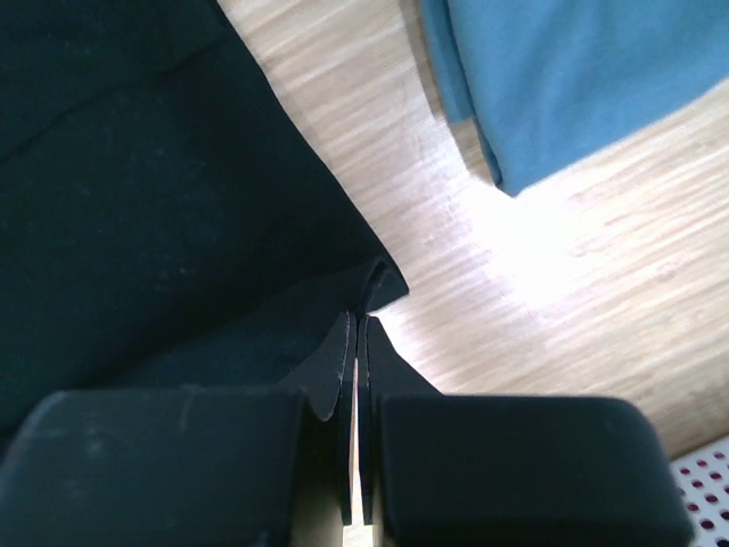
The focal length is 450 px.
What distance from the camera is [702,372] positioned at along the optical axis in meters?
0.274

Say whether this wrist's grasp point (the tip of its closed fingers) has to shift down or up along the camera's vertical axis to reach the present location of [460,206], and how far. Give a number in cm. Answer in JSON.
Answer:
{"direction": "up", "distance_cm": 5.1}

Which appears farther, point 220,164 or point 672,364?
point 672,364

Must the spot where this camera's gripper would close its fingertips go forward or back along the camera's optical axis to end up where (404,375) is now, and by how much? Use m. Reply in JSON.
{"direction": "back", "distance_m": 0.056}

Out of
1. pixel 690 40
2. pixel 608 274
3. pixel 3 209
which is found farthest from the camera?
pixel 608 274

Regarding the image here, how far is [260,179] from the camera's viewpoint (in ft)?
0.701

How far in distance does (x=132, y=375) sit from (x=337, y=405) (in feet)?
0.702

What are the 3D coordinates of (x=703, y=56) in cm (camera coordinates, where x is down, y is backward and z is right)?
(-8.7, -17.7, 13.5)

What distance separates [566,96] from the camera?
0.590ft

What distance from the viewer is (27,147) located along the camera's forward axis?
7.88 inches

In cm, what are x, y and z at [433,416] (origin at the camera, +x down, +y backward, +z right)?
(1.1, -3.4, 0.5)

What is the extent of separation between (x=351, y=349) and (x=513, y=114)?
0.407 ft

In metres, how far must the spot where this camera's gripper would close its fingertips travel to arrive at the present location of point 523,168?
0.101

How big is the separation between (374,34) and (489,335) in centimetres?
16.6

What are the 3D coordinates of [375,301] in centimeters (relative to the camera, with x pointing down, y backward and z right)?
(1.5, -23.7, 0.5)

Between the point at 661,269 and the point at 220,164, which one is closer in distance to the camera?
the point at 220,164

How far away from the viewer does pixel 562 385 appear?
0.886 ft

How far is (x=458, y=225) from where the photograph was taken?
229mm

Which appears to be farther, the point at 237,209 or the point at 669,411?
the point at 669,411

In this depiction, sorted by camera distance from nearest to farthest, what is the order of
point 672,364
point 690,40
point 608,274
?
point 690,40 < point 608,274 < point 672,364

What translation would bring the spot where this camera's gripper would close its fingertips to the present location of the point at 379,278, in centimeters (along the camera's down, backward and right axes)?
(-1.5, -8.1, 1.0)

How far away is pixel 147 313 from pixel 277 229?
8.5 cm

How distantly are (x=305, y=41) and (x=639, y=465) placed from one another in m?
0.205

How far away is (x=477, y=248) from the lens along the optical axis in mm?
235

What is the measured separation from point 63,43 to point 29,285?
0.118 m

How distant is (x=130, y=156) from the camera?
20.5 centimetres

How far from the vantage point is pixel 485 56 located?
170 millimetres
